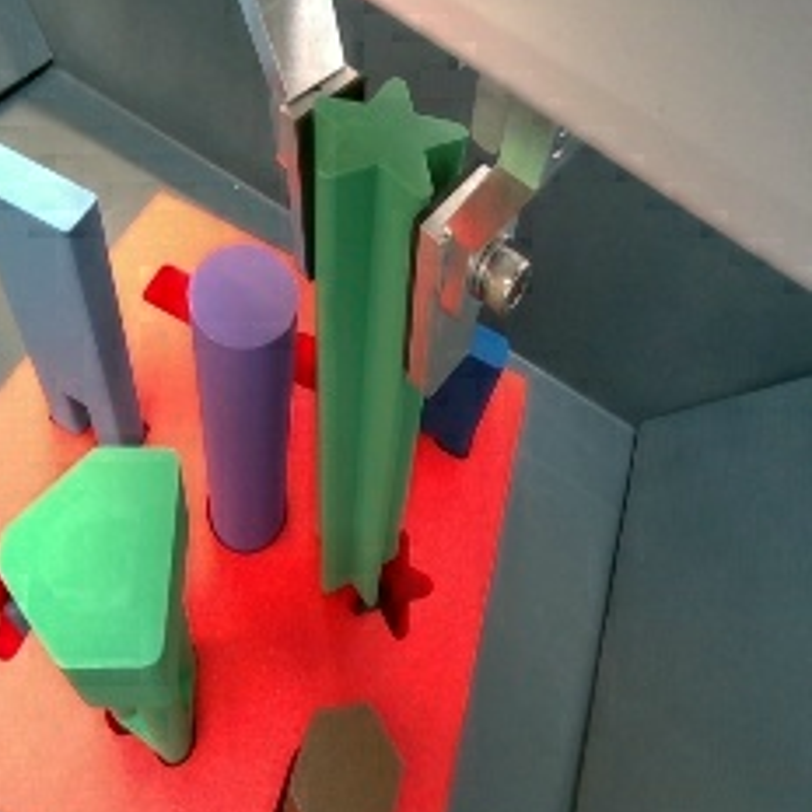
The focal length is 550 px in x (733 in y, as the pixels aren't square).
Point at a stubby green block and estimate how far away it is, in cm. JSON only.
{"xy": [110, 572], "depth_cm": 11.9}
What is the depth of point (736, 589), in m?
0.259
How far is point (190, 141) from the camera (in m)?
0.417
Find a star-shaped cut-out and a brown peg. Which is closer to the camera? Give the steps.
Star-shaped cut-out: pixel (400, 593), depth ≈ 23.5 cm
Brown peg: pixel (344, 785), depth ≈ 15.2 cm
Compare the depths: 15.2 < 23.5
Closer to the camera: brown peg
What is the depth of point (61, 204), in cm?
16.6
